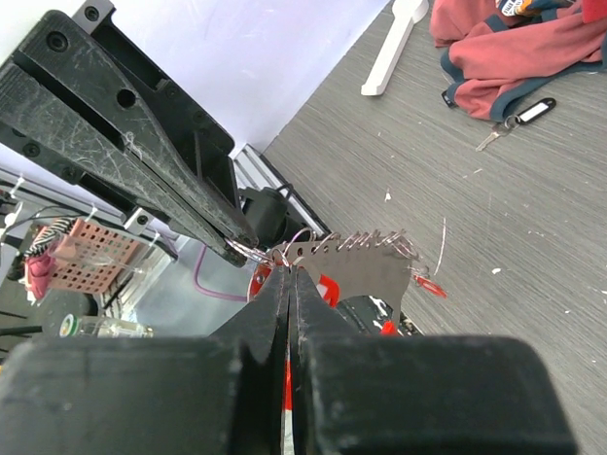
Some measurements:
**Question:** What's the depth to the spot at [454, 207], in centimetres? Tell me briefly.
**Answer:** About 50.4 centimetres.

**Question:** Can you tell how far the spot at [426, 250] is from the camera, in centimetres? Tell me briefly.
**Answer:** Roughly 50.6 centimetres from the viewpoint.

**Question:** Which is farther away in this picture, the spot at [338, 328] or the spot at [440, 34]? Answer in a sentence.
**Answer:** That would be the spot at [440, 34].

**Question:** Checking: how far is the spot at [440, 34] from the spot at [454, 207], in centimetres? Tell me briefly.
**Answer:** About 28.1 centimetres.

**Question:** How big is the depth gap between the spot at [299, 146] and the spot at [523, 308], in centimetres? Answer in a sentence.
**Answer:** Depth difference is 33.3 centimetres.

**Question:** How far is the spot at [338, 328] to the spot at [523, 308], in centimetres? Tell me briefly.
**Answer:** roughly 40.4 centimetres

**Question:** Is the spot at [517, 254] less than 100 centimetres from the camera? Reply YES or NO.
**Answer:** YES

**Question:** Estimate the true distance between the spot at [426, 250] and the spot at [517, 254]. Report lengths in centimetres. Tell me briefly.
**Answer:** About 10.7 centimetres apart.

